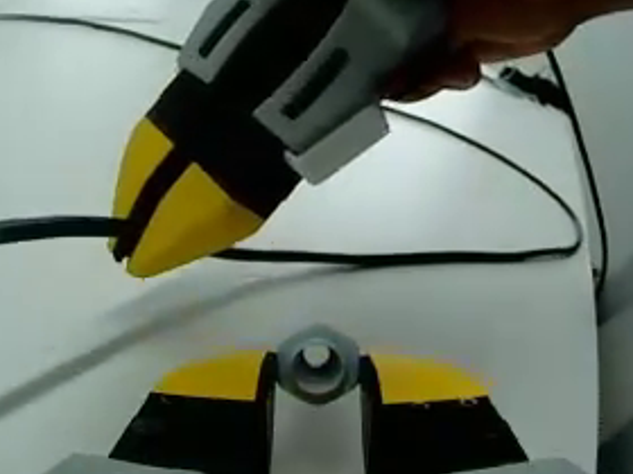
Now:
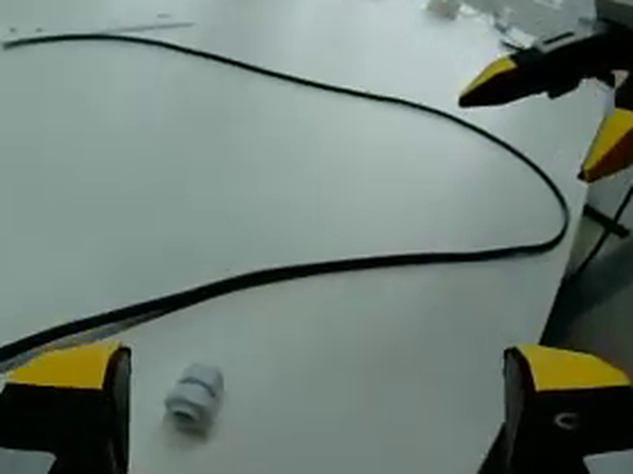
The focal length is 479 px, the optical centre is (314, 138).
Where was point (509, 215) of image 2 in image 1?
[523, 220]
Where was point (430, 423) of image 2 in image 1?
[527, 440]
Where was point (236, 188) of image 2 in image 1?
hidden
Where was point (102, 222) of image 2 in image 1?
[81, 209]
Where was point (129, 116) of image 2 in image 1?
[104, 96]
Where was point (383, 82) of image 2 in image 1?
hidden
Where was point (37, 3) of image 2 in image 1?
out of view
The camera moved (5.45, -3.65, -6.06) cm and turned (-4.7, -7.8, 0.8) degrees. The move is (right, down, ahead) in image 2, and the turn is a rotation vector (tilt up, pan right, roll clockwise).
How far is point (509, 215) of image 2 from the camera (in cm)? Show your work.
In image 1: (523, 220)
Lens distortion: too large to triangulate
Depth ≈ 44.6 cm
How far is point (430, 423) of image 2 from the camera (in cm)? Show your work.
In image 1: (527, 440)
Lens distortion: too large to triangulate
Depth ≈ 22.1 cm
